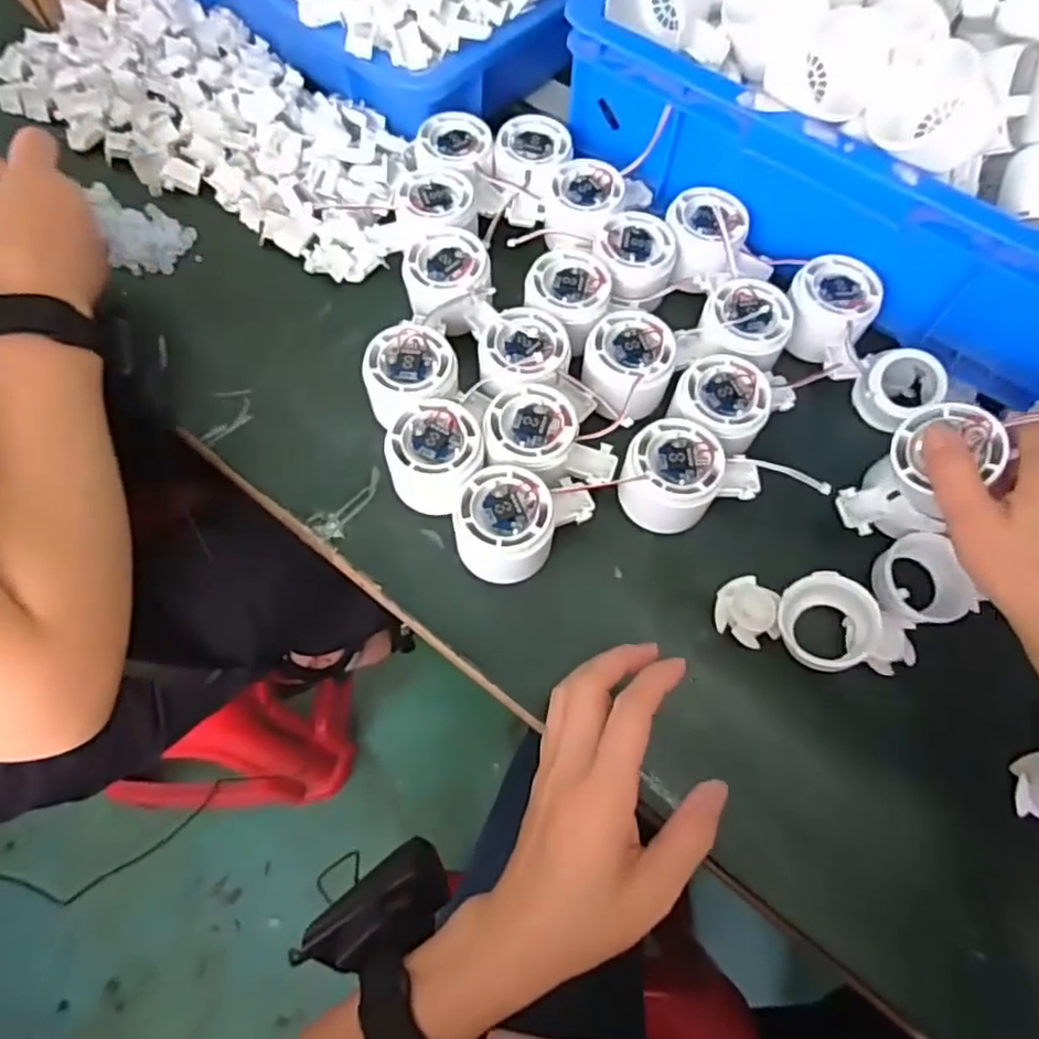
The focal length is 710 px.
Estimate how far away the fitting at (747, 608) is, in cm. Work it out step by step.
Endpoints: (747, 575), (747, 648)
Real size ≈ 4.4 cm
Size in pixels = 648 - 575 = 73 px
Distance from the camera = focal length · real size / size in pixels = 710 · 4.4 / 73 = 42.8 cm
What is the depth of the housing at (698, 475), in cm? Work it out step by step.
Endpoints: (617, 485), (761, 485)
Real size ≈ 9.0 cm
Size in pixels = 761 - 617 = 144 px
Distance from the camera = focal length · real size / size in pixels = 710 · 9.0 / 144 = 44.4 cm
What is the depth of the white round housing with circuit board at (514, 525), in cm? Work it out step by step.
Endpoints: (451, 517), (591, 517)
Real size ≈ 8.4 cm
Size in pixels = 591 - 451 = 140 px
Distance from the camera = focal length · real size / size in pixels = 710 · 8.4 / 140 = 42.6 cm
